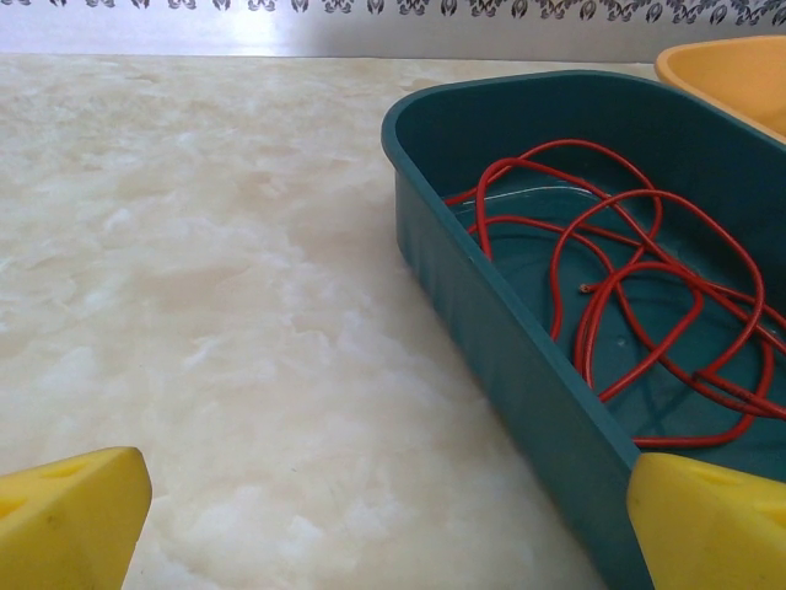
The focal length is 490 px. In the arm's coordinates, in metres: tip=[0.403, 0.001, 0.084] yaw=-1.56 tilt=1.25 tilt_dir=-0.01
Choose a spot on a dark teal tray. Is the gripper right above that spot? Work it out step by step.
Dark teal tray: pixel (446, 132)
Going straight down, the gripper lands at: (369, 581)
Gap right in the image ≈ 0.028 m
Gap up in the image ≈ 0.178 m
Image right, in the arm's axes = (cos(yaw), sin(yaw)) = (cos(-1.56), sin(-1.56)) = (0.011, -1.000)
Image up, in the arm's axes = (-sin(yaw), cos(yaw)) = (1.000, 0.011)
Move = gap right × image right + gap up × image up = 0.028 × (0.011, -1.000) + 0.178 × (1.000, 0.011) = (0.178, -0.026) m
Target = tip + move = (0.403, 0.001) + (0.178, -0.026) = (0.581, -0.025) m
Distance to move = √(0.178² + (-0.026)²) = 0.180 m
Lined up (within 0.02 m)? 0.180 ≥ 0.02, so no
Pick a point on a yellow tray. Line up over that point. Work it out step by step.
Yellow tray: pixel (738, 74)
Going straight down, the gripper lands at: (369, 581)
Gap right in the image ≈ 0.226 m
Gap up in the image ≈ 0.280 m
Image right, in the arm's axes = (cos(yaw), sin(yaw)) = (cos(-1.56), sin(-1.56)) = (0.011, -1.000)
Image up, in the arm's axes = (-sin(yaw), cos(yaw)) = (1.000, 0.011)
Move = gap right × image right + gap up × image up = 0.226 × (0.011, -1.000) + 0.280 × (1.000, 0.011) = (0.282, -0.223) m
Target = tip + move = (0.403, 0.001) + (0.282, -0.223) = (0.685, -0.222) m
Distance to move = √(0.282² + (-0.223)²) = 0.360 m
Lined up to begin with (within 0.02 m)? 0.360 ≥ 0.02, so no
